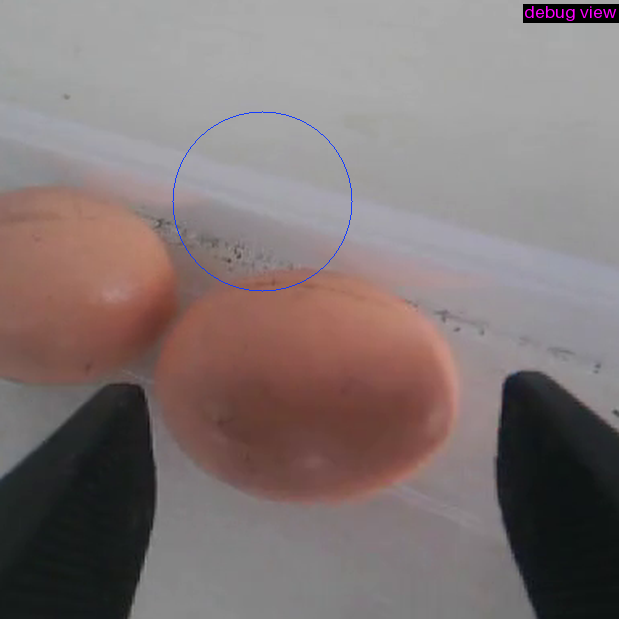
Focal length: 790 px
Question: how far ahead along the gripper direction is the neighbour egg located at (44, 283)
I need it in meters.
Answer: 0.042 metres

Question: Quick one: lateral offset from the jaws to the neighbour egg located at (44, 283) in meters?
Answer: left 0.054 metres

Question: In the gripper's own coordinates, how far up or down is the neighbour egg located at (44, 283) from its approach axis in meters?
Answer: up 0.006 metres

